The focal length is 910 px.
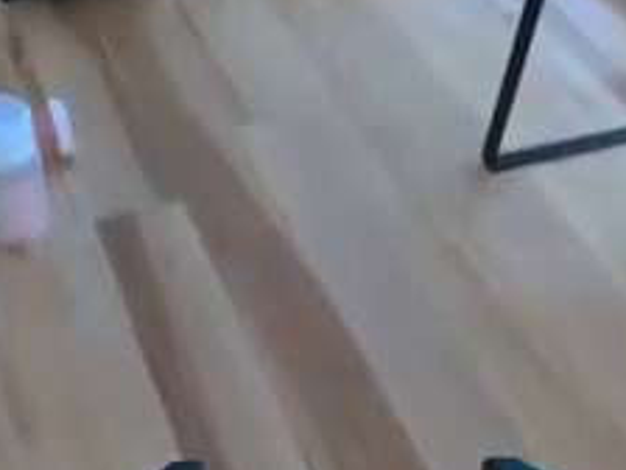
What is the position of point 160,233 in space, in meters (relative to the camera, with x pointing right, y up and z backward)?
(-0.072, 0.000, -0.428)

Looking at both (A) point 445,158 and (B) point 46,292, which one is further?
(A) point 445,158

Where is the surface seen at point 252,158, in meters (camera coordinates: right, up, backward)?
(-0.032, 0.039, -0.476)

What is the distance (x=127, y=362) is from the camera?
1.217 feet

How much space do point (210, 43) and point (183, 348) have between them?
233mm

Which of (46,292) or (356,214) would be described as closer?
(46,292)

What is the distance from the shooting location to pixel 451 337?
398 millimetres

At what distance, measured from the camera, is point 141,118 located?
0.491m

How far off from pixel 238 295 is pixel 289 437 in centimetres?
7.8

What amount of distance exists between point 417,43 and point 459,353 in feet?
0.796

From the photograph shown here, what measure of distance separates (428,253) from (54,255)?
0.175 m

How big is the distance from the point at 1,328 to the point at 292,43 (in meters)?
0.264

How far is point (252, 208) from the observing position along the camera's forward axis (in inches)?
17.61

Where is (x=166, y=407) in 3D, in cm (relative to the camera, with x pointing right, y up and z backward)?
(-5.9, -6.9, -35.6)

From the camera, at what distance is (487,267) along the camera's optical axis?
0.433 meters

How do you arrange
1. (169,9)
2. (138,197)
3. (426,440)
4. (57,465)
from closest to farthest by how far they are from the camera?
1. (57,465)
2. (426,440)
3. (138,197)
4. (169,9)

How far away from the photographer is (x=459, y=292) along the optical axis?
41.9cm

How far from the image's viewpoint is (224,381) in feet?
1.207

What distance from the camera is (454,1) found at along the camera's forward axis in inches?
24.10

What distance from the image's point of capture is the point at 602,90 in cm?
55.1

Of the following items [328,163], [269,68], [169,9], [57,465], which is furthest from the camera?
[169,9]

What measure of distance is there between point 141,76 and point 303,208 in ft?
0.451

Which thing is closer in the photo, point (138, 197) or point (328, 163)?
point (138, 197)
